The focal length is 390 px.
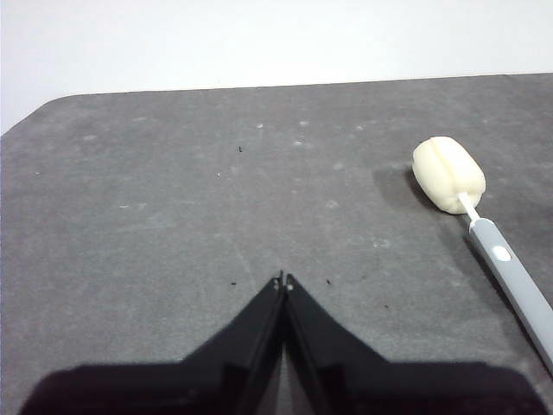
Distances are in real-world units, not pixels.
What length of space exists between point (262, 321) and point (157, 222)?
29.3cm

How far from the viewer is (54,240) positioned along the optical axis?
13.62 inches

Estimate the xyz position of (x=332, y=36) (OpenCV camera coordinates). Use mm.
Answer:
(84, -293, 674)

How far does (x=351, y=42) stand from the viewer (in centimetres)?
68.1

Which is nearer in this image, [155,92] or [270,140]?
[270,140]

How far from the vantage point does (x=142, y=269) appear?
31.3 centimetres

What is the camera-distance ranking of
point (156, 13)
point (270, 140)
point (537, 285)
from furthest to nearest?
point (156, 13), point (270, 140), point (537, 285)

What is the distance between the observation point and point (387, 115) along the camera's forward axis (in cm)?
58.7

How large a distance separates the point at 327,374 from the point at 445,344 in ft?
0.702

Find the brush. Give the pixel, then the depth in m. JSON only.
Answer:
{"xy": [484, 229], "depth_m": 0.312}

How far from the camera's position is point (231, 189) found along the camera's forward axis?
1.361ft

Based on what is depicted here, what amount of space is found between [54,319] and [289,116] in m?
0.422

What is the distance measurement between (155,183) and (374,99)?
39.2 centimetres

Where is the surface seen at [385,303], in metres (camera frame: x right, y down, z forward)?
(0.073, 0.067, 0.278)

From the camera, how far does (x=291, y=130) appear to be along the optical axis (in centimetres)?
54.4

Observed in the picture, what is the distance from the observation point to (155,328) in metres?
0.264

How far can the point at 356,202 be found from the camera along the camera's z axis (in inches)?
15.31

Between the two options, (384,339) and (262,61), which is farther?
(262,61)
